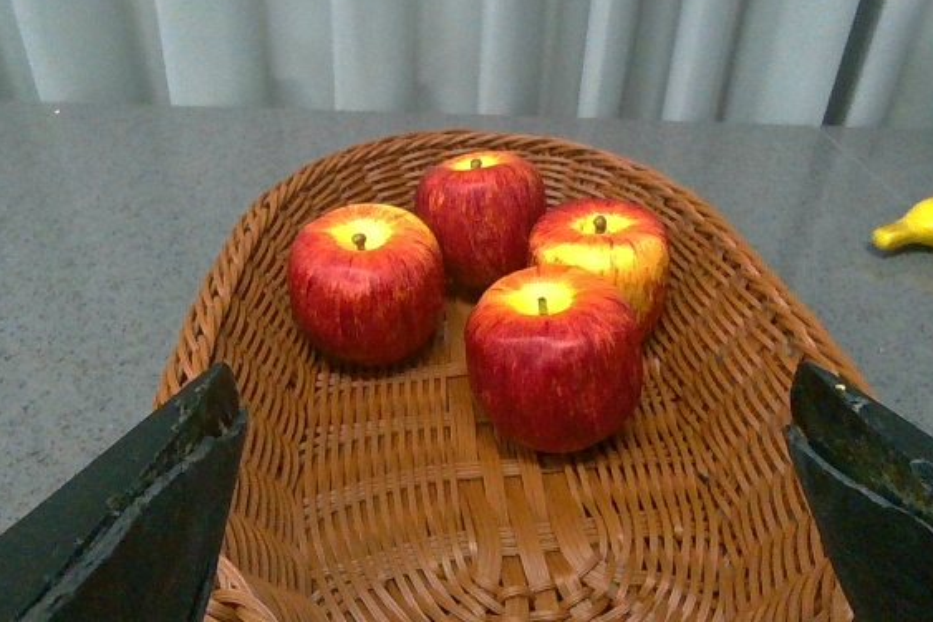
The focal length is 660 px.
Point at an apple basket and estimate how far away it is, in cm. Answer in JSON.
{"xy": [383, 506], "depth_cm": 24.6}
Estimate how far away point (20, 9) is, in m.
0.606
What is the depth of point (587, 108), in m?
0.654
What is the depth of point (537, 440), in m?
0.254
